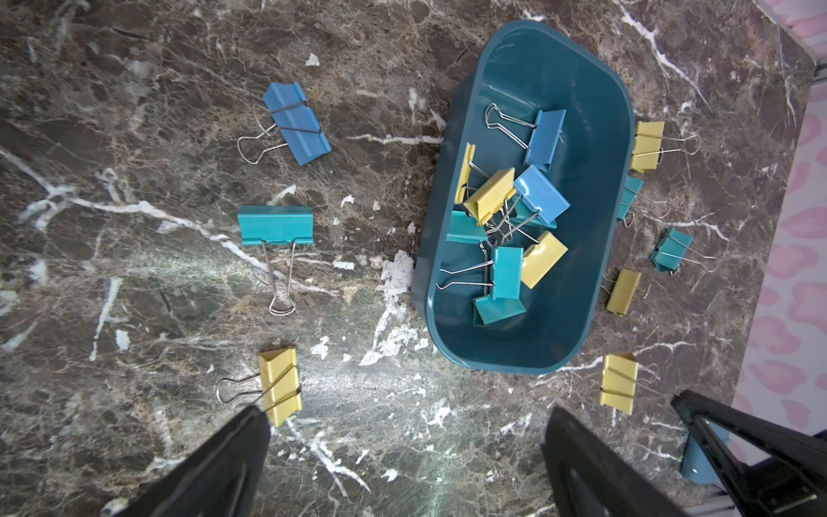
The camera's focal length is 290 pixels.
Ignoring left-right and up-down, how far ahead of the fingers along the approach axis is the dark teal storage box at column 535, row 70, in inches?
8.9 in
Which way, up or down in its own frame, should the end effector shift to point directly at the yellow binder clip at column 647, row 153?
up
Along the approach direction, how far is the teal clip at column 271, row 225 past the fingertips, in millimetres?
138 mm
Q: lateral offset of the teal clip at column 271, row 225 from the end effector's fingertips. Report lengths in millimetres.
left 97 mm
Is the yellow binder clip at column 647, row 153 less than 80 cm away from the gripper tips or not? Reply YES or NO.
YES
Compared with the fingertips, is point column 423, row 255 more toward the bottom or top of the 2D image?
top
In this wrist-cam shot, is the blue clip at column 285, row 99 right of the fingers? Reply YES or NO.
NO
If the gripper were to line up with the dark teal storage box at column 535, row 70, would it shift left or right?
right
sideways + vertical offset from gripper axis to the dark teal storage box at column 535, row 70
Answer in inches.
right 4.5 in and up 4.3 in
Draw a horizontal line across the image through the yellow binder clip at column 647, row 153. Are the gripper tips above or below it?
below
